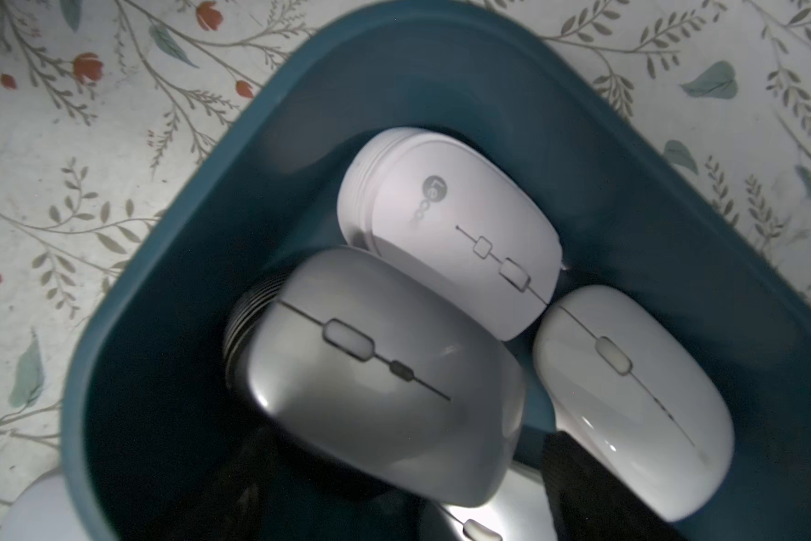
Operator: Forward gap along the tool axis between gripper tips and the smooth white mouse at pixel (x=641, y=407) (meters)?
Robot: About 0.029 meters
